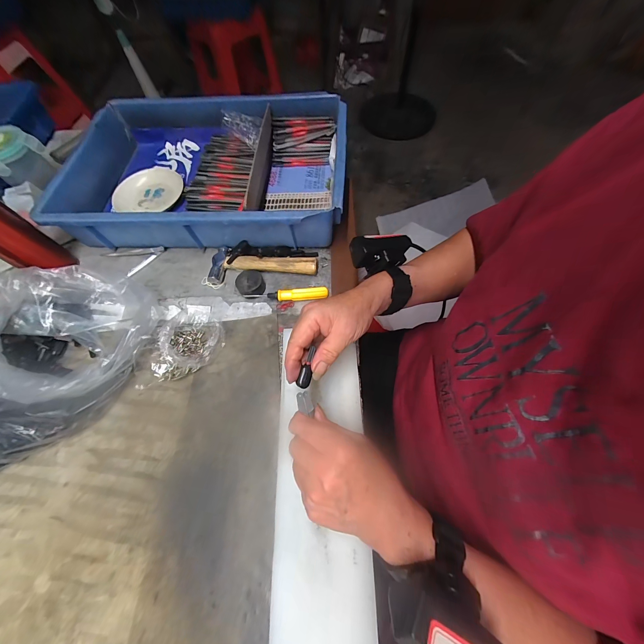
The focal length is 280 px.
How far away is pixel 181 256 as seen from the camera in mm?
446

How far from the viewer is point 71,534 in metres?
0.289

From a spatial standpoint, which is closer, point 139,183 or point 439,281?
point 439,281

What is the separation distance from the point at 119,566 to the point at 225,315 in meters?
0.285

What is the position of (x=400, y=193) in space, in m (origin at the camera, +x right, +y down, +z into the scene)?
(0.398, -0.654, 1.414)

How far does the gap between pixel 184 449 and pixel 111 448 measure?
0.087 meters

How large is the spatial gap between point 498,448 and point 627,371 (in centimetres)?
9.8

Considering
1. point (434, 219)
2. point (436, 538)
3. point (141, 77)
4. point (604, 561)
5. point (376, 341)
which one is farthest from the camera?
point (141, 77)

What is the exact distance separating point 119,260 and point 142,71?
2.088 m

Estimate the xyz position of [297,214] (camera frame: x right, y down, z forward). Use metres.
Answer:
(-0.031, -0.137, 0.355)

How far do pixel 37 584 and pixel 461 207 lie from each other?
45.70 inches

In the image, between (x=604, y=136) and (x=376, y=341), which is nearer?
(x=604, y=136)

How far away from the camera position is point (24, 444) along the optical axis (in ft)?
0.988

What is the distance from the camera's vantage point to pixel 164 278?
42.9cm

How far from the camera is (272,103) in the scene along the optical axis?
0.490m

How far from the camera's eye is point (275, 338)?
37.1cm

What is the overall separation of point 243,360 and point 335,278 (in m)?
0.173

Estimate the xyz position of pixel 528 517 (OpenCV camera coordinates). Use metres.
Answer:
(0.141, 0.134, 0.190)

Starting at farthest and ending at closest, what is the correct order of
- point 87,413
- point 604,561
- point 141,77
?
point 141,77
point 87,413
point 604,561

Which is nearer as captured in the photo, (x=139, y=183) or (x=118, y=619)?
(x=118, y=619)

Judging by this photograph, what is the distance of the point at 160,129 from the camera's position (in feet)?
1.780

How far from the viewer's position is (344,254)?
0.417 metres

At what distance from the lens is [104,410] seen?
0.333m
